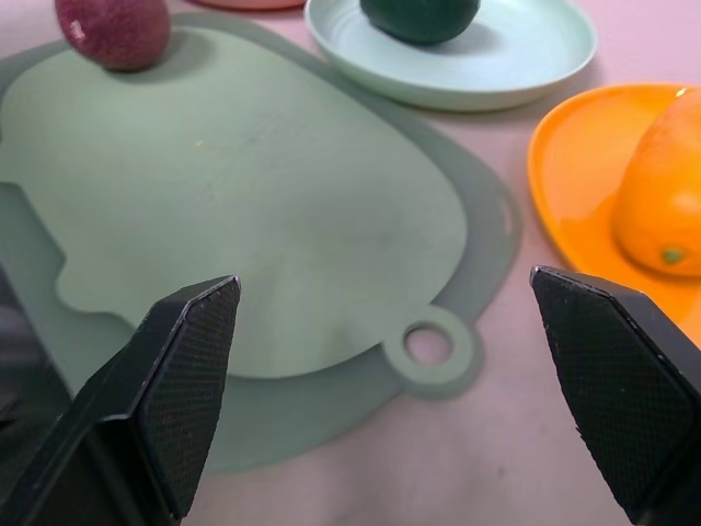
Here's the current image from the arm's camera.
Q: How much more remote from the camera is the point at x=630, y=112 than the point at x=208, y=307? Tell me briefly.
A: The extra depth of the point at x=630, y=112 over the point at x=208, y=307 is 0.167 m.
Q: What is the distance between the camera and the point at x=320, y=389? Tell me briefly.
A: From the lens, the point at x=320, y=389 is about 0.153 m away.
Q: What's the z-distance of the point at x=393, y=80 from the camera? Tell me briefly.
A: Along the camera's viewing axis, the point at x=393, y=80 is 0.238 m out.
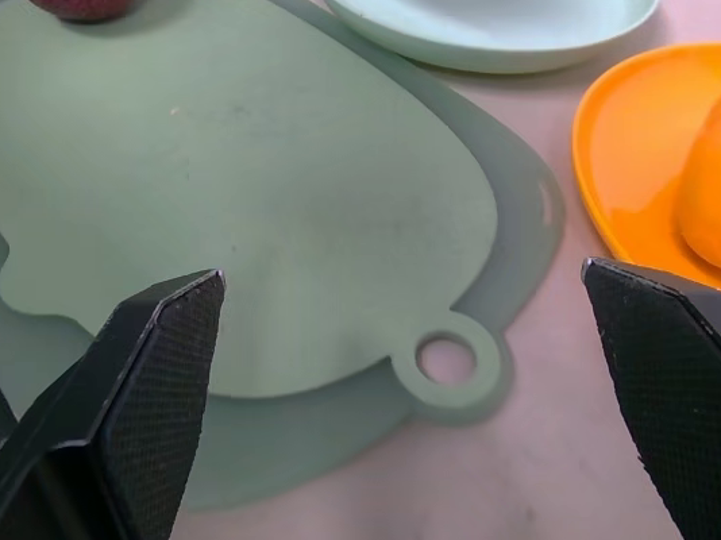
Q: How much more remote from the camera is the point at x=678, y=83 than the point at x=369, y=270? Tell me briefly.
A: The extra depth of the point at x=678, y=83 over the point at x=369, y=270 is 0.060 m.
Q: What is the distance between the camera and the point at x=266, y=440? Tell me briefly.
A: From the lens, the point at x=266, y=440 is about 0.152 m away.
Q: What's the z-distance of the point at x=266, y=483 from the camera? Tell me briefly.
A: Along the camera's viewing axis, the point at x=266, y=483 is 0.146 m out.
